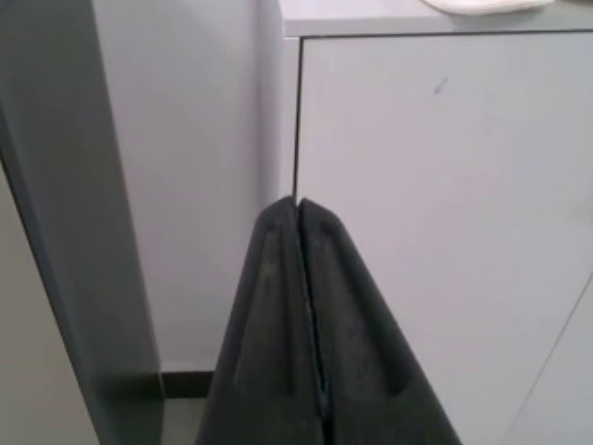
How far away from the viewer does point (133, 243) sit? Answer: Roughly 76.9 cm
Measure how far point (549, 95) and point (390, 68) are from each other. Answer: Roughly 11.1 cm
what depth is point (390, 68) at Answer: Roughly 37.8 cm
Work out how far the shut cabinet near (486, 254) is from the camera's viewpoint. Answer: Roughly 48.6 cm
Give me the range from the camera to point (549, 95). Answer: Roughly 40.2 cm
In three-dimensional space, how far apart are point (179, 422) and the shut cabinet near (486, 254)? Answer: Roughly 67.7 cm
